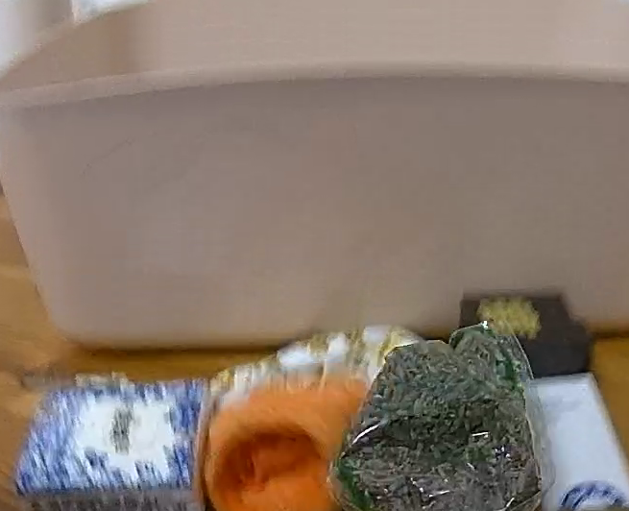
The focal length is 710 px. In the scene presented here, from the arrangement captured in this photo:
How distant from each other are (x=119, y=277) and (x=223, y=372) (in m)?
0.057

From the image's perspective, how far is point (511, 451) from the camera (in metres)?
0.138

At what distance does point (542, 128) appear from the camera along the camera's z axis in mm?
227

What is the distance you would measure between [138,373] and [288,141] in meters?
0.119

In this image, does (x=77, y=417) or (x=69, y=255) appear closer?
(x=77, y=417)

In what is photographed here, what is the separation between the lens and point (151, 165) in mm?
243

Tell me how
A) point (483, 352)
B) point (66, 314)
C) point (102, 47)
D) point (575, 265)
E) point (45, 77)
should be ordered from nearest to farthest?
point (483, 352) → point (575, 265) → point (66, 314) → point (45, 77) → point (102, 47)

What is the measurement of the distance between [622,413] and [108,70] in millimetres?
320

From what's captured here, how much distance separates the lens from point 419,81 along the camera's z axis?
22.0cm

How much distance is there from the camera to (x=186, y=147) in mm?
238

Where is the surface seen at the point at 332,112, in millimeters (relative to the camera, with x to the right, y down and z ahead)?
(5, -46, 228)

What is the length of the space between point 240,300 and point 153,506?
88 mm

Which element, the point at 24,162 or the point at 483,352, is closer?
the point at 483,352

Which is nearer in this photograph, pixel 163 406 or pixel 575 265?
pixel 163 406

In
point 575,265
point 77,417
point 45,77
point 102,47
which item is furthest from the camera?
point 102,47

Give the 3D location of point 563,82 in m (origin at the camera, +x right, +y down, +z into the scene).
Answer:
(0.077, -0.058, 0.218)

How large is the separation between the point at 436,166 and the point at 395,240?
0.106ft

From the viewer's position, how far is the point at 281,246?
25.9 centimetres

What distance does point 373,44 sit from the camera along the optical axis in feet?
1.351

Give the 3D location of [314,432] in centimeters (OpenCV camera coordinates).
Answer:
(0.0, 4.8, 19.1)

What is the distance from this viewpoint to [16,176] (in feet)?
0.833

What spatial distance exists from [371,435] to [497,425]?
0.027 meters

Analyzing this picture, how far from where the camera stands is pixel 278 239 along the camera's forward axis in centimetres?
25.7
